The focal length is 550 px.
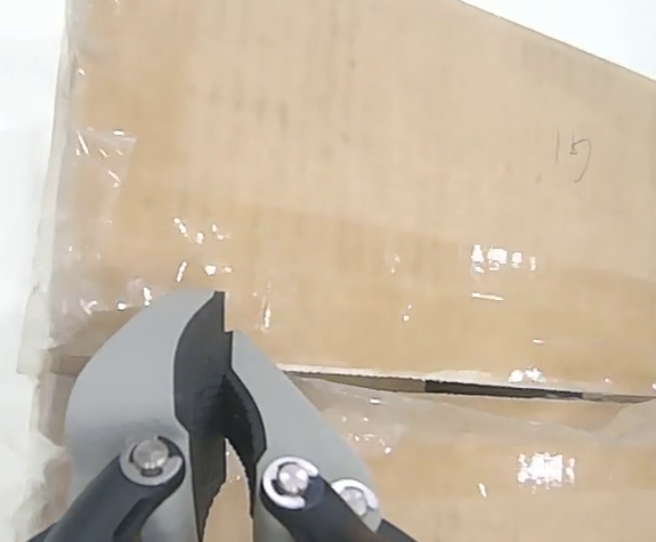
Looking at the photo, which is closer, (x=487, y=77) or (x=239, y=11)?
(x=239, y=11)

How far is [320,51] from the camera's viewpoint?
149 mm

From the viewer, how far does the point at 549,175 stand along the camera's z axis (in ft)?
0.603

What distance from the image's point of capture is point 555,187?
0.184m

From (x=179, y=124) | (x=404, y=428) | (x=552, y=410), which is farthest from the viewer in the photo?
(x=552, y=410)

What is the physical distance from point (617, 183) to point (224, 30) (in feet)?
0.454

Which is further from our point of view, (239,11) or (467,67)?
(467,67)

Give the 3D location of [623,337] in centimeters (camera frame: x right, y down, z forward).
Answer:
(9.8, 2.2, 19.5)

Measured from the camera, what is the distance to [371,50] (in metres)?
0.157

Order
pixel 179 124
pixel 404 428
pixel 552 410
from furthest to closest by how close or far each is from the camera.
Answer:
pixel 552 410, pixel 404 428, pixel 179 124

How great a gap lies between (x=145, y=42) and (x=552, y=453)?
0.542 feet

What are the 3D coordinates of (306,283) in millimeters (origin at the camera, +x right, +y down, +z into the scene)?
(-6, 3, 138)

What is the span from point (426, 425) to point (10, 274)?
0.212 m

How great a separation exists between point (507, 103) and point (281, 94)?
0.242 ft

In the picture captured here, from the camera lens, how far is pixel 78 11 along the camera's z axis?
12.1 cm

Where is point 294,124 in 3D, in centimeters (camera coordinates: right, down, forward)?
(-0.9, -3.6, 14.2)

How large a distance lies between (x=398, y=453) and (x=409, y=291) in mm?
45

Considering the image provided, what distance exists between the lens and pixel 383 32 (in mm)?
159

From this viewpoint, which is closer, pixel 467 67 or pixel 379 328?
pixel 379 328

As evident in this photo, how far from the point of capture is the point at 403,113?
0.522 feet

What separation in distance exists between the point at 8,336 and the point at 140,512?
0.713ft

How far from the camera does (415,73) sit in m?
0.163

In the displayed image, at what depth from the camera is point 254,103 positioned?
13.8cm
